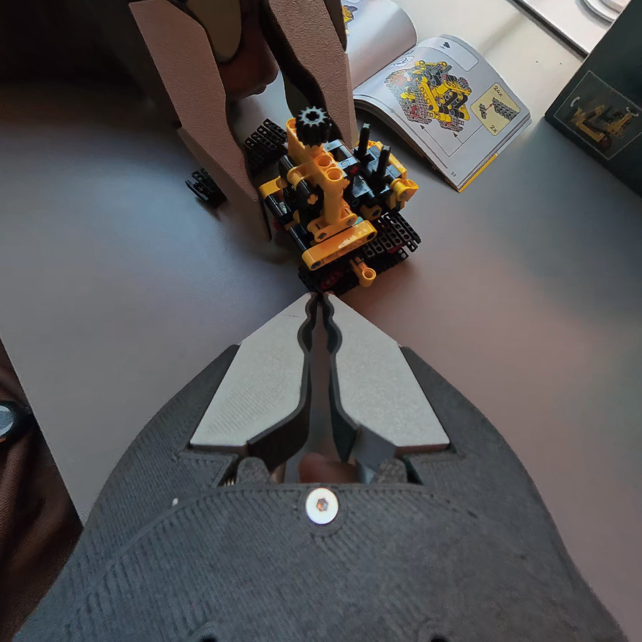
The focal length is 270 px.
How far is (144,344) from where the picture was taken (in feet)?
0.500

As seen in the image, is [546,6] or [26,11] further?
[546,6]

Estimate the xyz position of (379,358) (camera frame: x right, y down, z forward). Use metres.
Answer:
(0.020, 0.013, 0.091)

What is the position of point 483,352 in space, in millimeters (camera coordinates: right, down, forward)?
(96, 19, 159)

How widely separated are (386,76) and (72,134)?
23.3 centimetres

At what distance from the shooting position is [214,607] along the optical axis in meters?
0.039

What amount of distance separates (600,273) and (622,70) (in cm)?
12.3

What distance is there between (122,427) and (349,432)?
0.132 metres

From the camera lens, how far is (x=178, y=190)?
0.183 metres

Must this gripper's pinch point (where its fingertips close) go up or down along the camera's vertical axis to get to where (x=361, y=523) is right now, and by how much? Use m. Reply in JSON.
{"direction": "down", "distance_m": 0.050}

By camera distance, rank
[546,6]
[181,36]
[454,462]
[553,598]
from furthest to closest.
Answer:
[546,6] > [181,36] > [454,462] > [553,598]

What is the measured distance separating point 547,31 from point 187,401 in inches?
16.40

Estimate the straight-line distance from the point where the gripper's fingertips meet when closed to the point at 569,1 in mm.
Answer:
386

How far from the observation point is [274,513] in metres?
0.049

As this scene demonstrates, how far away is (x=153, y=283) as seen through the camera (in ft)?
0.535

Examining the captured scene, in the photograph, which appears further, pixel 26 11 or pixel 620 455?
pixel 26 11

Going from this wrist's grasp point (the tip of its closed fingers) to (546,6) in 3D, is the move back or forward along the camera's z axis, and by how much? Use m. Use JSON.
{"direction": "forward", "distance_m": 0.099}

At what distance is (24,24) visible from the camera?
0.563ft

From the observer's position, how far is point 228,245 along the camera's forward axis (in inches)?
6.80

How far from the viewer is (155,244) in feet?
0.560

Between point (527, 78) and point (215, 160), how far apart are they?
0.914ft

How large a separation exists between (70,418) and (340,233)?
168 mm

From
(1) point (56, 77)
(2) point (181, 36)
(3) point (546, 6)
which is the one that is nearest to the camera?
(2) point (181, 36)

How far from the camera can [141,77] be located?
111 millimetres

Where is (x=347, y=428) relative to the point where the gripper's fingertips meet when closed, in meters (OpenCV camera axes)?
(0.007, 0.042, -0.083)

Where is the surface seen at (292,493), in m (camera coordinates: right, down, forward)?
(-0.005, 0.033, 0.052)
